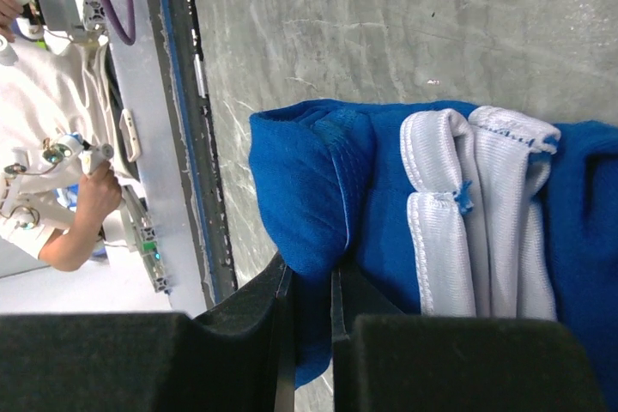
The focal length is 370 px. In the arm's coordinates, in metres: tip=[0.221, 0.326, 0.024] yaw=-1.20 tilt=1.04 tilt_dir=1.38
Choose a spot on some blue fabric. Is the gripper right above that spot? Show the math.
Blue fabric: at (617, 189)
Where the gripper would land: (349, 240)
Error right in the image ~ 0.091 m
Error up in the image ~ 0.053 m
Image right, in the arm's axes = (cos(yaw), sin(yaw)) = (cos(-1.20), sin(-1.20)) = (0.362, -0.932)
Image up, in the arm's axes = (-sin(yaw), cos(yaw)) = (0.932, 0.362)
Move = error right * image right + error up * image up = 0.091 * (0.362, -0.932) + 0.053 * (0.932, 0.362) = (0.082, -0.066) m
Target = tip + move = (0.221, 0.326) + (0.082, -0.066) = (0.303, 0.260) m
Length of the move = sqrt(0.082**2 + (-0.066)**2) = 0.105 m
Lined up (within 0.02 m)? 0.105 >= 0.02, so no
